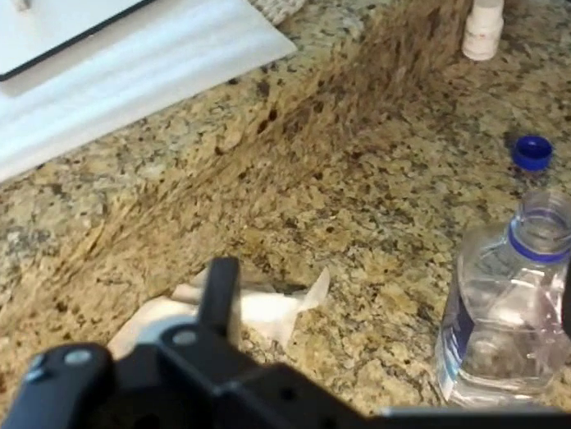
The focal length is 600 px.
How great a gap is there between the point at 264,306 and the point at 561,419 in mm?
341

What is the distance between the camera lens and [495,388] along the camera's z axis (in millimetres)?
344

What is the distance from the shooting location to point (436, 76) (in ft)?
1.924

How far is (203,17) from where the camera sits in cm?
45.4

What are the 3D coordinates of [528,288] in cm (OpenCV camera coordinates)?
(11.8, 3.6, 28.9)

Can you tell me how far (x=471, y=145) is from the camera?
53.3 centimetres

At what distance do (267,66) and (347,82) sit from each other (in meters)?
0.072

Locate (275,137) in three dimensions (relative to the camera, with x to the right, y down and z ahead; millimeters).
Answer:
(-7, -56, 438)

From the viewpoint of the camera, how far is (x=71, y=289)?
1.233 feet

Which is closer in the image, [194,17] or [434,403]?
[434,403]

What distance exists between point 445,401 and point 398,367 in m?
0.039

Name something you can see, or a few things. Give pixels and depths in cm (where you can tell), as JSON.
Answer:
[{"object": "raised granite ledge", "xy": [175, 140], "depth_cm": 39.5}, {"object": "white sheet", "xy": [11, 131], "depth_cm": 39.1}, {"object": "small white bottle", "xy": [483, 29], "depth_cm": 56.7}, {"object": "blue cap", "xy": [533, 154], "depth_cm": 50.7}, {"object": "see-through plastic bottle", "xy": [508, 321]}]

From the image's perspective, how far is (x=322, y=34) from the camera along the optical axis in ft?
1.483

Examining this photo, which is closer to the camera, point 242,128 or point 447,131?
point 242,128

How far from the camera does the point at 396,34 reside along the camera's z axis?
485 mm

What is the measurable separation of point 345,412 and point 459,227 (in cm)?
41.6

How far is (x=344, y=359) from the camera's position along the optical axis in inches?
16.60

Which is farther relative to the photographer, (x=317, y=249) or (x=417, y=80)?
(x=417, y=80)
